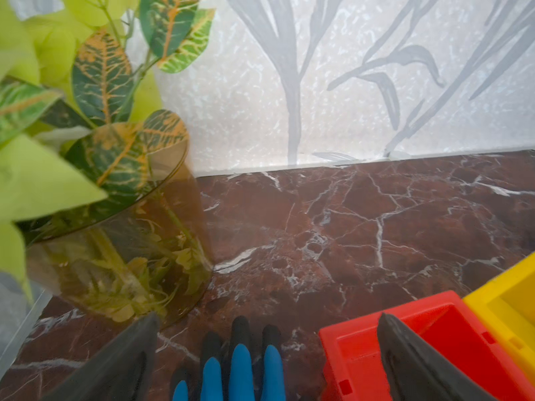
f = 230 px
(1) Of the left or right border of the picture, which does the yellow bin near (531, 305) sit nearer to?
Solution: Right.
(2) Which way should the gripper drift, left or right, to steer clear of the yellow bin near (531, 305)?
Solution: Left.
